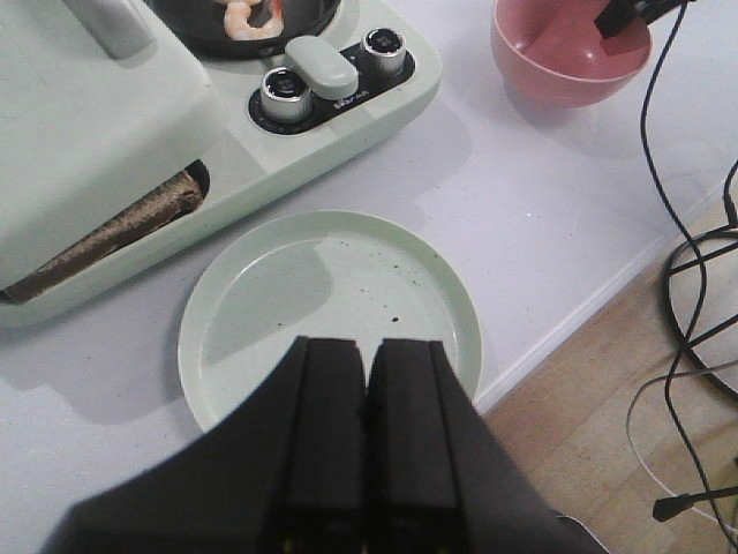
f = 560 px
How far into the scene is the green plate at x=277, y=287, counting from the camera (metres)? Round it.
roughly 0.38 m
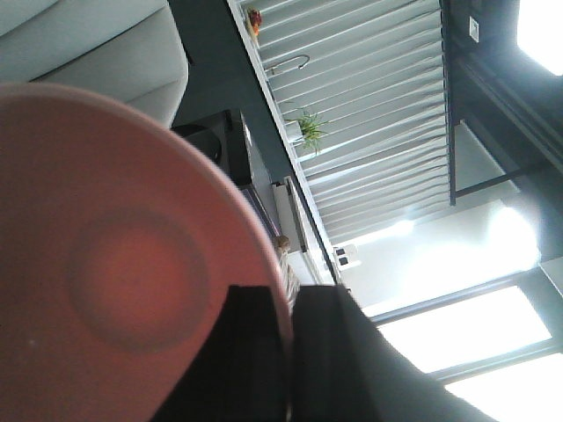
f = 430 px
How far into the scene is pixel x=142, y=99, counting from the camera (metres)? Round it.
roughly 1.01 m
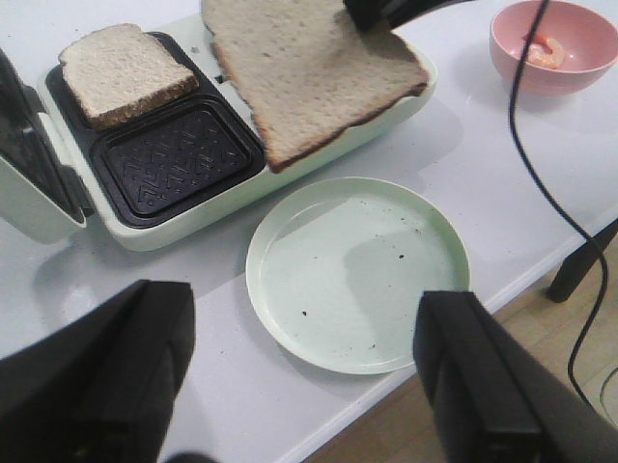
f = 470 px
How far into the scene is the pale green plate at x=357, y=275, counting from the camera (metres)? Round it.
roughly 0.41 m
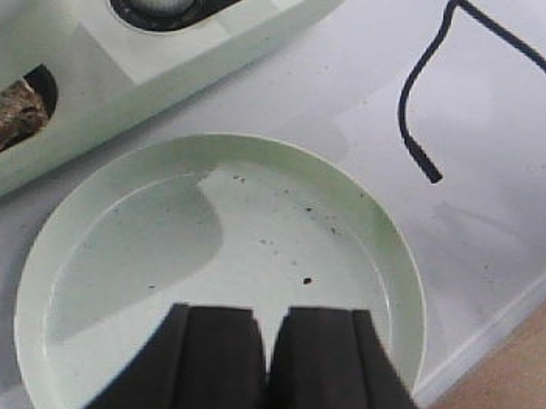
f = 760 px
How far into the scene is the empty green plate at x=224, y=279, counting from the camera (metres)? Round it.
roughly 0.37 m
